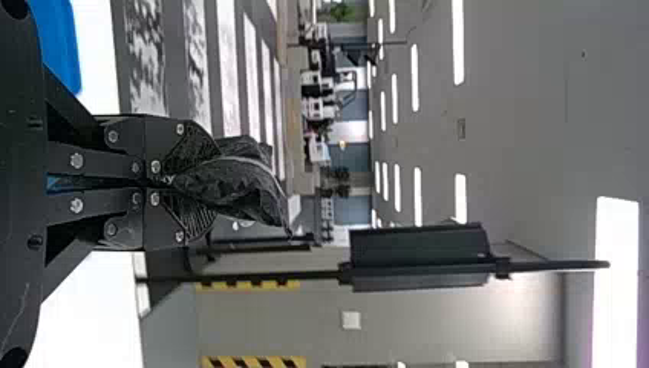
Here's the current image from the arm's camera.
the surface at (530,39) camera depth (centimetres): 265.8
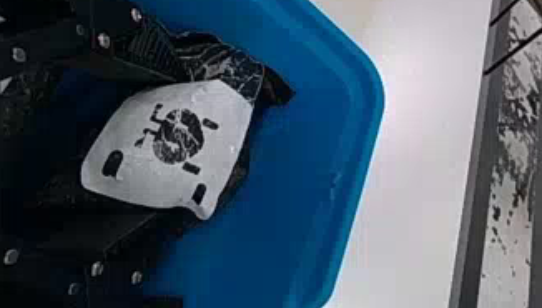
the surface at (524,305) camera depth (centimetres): 148.7
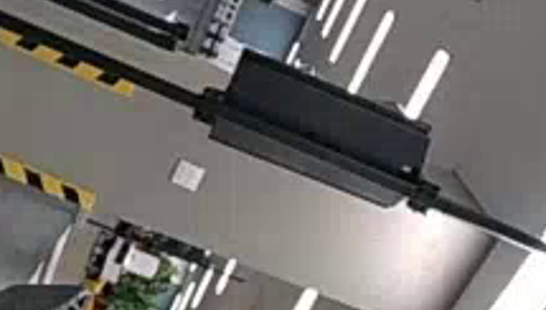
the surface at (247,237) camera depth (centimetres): 273.9
